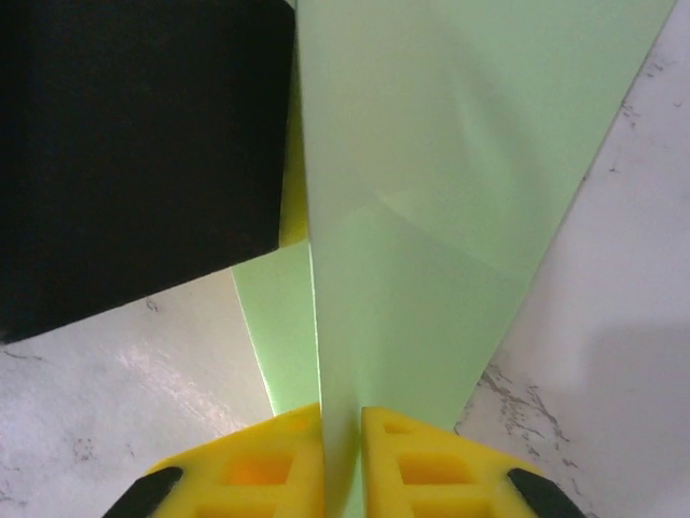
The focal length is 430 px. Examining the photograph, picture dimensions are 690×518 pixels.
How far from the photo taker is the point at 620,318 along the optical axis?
0.322ft

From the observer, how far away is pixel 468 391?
10.2cm

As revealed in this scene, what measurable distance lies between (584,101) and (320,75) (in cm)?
6.4

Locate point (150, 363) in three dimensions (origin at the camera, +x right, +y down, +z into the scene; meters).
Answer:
(-0.052, 0.027, 0.114)

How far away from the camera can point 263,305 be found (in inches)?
4.31

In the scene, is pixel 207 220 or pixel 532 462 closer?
pixel 207 220

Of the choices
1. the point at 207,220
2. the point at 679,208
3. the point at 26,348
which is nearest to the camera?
the point at 207,220

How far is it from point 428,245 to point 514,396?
0.041 m

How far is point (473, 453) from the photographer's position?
69 millimetres

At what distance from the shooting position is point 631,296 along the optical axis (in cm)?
9.8

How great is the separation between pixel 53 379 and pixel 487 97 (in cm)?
13.8

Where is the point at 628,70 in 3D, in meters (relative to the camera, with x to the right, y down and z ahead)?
(0.067, -0.045, 0.099)

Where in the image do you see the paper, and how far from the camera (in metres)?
[431, 162], 0.103 metres

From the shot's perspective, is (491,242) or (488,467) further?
(491,242)

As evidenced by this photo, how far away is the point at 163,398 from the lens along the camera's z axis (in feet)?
0.371

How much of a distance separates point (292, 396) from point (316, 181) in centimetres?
5.4

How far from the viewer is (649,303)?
97 mm

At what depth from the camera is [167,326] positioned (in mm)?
113
